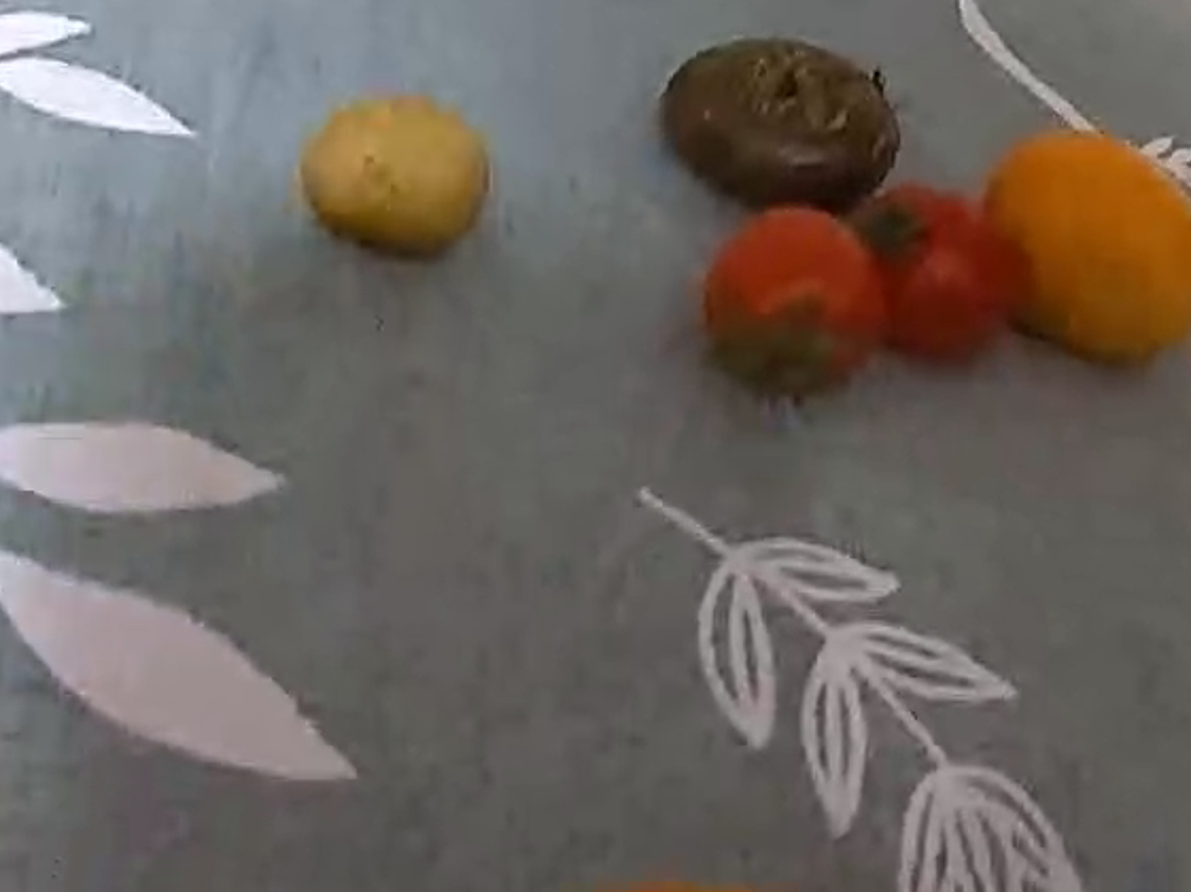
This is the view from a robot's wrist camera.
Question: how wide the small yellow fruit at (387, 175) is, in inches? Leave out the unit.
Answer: 1.1

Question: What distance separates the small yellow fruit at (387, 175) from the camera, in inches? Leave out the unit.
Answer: 7.3

